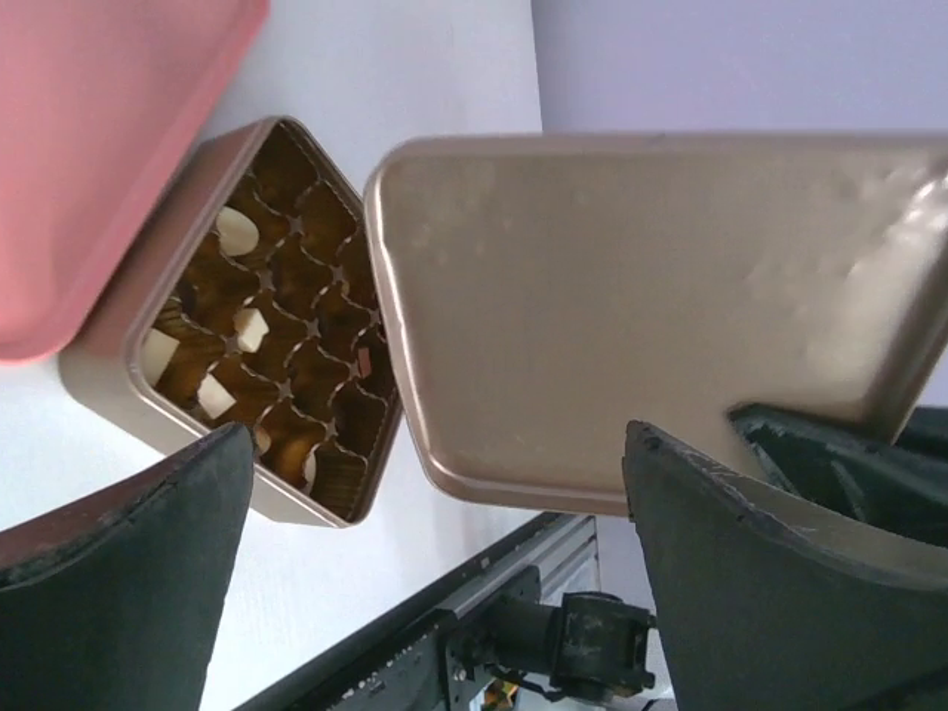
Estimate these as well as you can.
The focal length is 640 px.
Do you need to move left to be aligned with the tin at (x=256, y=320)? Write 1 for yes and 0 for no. 1
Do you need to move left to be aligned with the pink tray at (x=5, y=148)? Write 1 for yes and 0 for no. 1
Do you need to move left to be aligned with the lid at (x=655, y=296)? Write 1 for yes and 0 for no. 0
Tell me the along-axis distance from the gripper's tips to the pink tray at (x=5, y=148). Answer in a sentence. The forward offset of the pink tray at (x=5, y=148) from the gripper's fingertips along the tool axis is 171 mm.
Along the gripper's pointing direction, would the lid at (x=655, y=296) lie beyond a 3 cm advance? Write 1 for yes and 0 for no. 1
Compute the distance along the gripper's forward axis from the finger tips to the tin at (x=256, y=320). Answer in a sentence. Looking down the gripper's axis, the fingertips are behind the tin at (x=256, y=320) by 160 mm.
